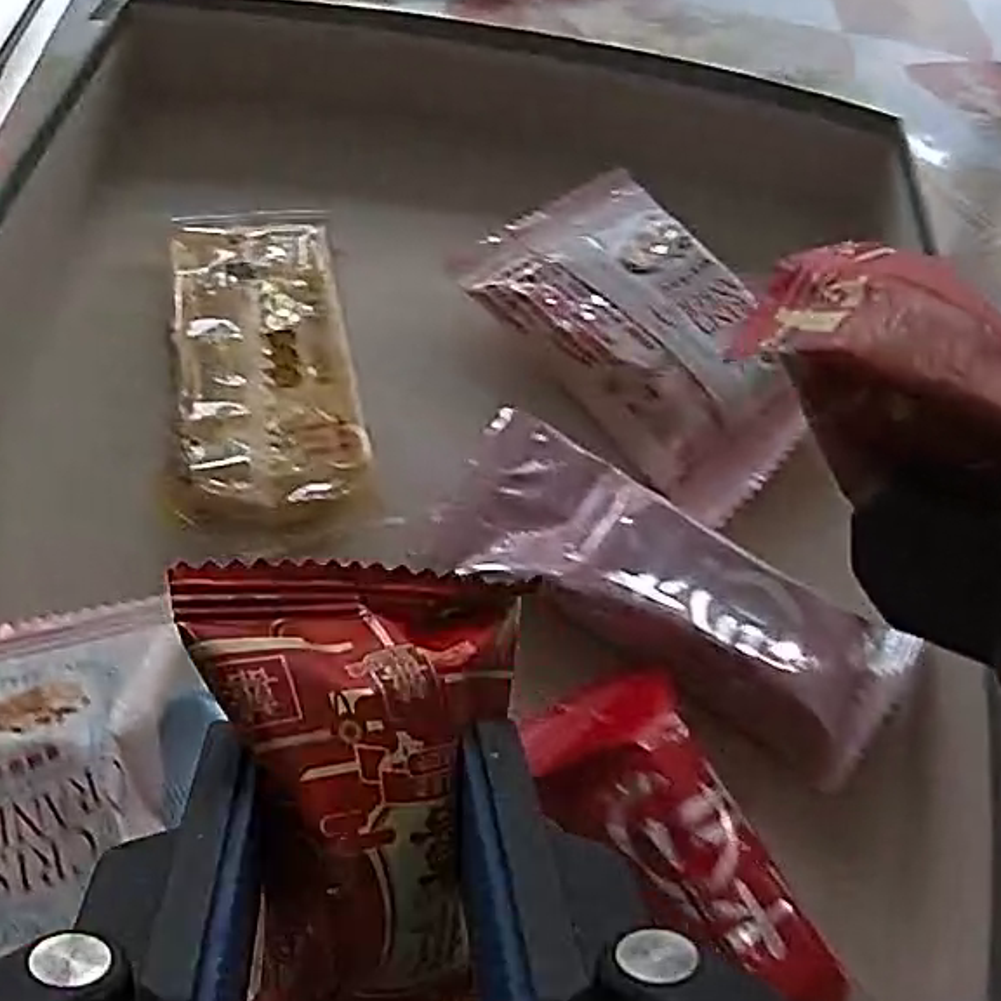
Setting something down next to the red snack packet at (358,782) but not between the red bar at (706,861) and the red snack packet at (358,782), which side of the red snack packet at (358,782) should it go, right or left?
left
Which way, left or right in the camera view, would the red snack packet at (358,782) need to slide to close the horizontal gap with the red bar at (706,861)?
right
